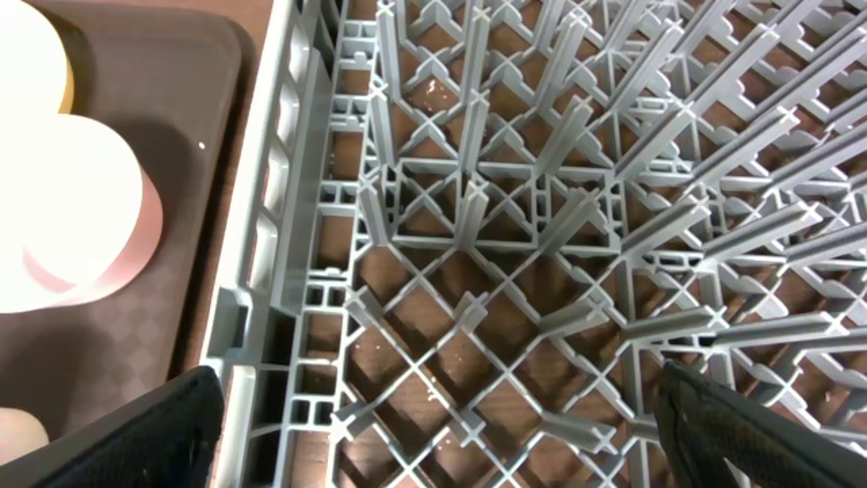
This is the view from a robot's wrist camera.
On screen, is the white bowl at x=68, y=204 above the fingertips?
yes
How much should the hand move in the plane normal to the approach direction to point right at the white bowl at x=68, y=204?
left: 24.5 cm, then down: 2.7 cm
